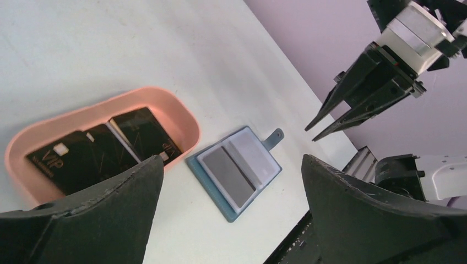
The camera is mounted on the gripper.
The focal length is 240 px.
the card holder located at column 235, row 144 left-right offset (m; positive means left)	-0.004
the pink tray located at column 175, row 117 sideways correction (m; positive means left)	0.080
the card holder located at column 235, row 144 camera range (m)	0.390
